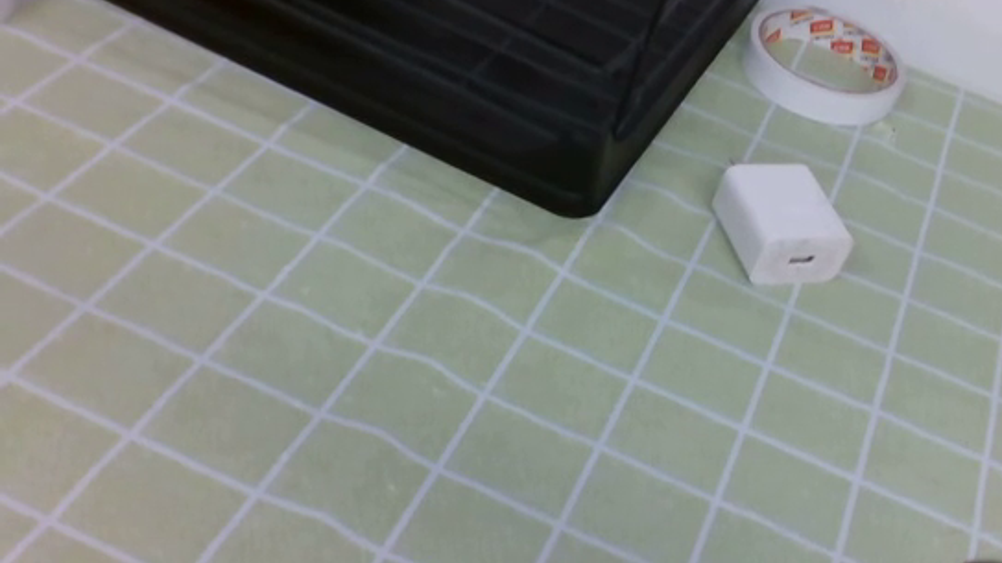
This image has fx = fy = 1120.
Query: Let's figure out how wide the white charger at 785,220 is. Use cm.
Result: 5
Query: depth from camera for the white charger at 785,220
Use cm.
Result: 50
